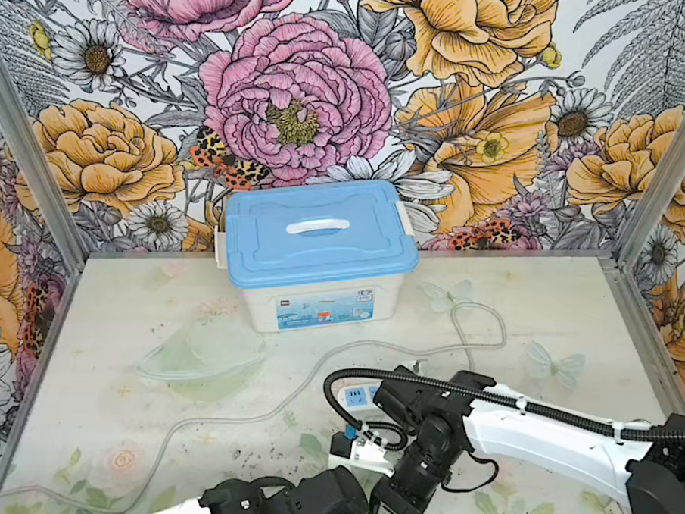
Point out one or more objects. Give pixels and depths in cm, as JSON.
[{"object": "white blue-lid storage box", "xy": [302, 255], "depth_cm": 99.9}]
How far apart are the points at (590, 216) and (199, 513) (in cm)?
103.3
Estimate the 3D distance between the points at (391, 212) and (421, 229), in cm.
18.7
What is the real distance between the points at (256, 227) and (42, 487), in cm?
55.2
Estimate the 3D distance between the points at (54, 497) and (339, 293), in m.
0.568
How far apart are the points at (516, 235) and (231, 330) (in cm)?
64.7
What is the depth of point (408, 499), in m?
0.696
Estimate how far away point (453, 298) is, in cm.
116.8
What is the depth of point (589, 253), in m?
1.287
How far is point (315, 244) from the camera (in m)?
1.013
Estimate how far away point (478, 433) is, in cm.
60.3
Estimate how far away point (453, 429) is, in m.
0.634
